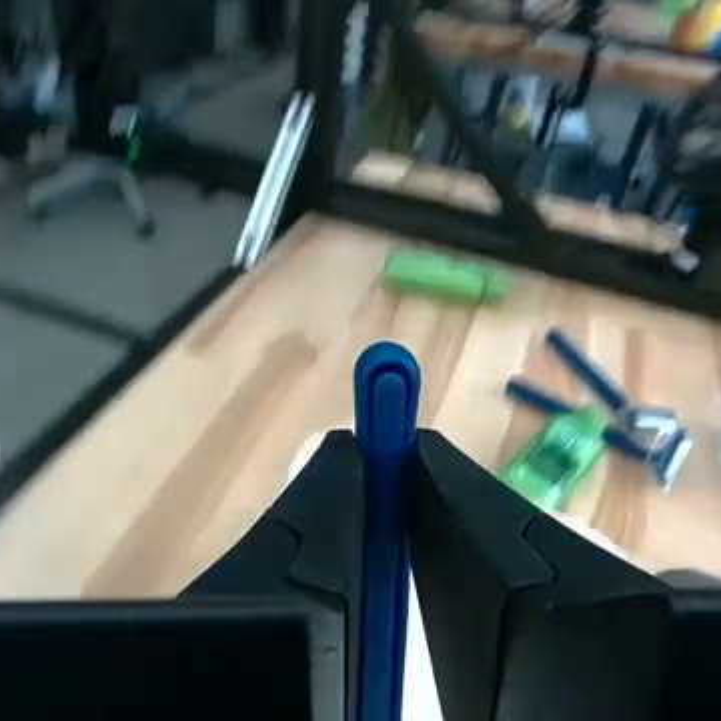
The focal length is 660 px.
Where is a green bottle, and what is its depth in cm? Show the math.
Position in the image: (557, 459)
Endpoints: (535, 435), (588, 472)
Size in pixels = √((588 - 535)² + (472 - 435)²) = 65 px
Real size ≈ 3.4 cm
Depth = focal length · real size / size in pixels = 660 · 3.4 / 65 = 34.5 cm
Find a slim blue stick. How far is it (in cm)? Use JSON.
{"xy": [387, 373], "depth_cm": 10.0}
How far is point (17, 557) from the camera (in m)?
0.312
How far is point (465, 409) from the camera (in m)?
0.430
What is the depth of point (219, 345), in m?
0.460
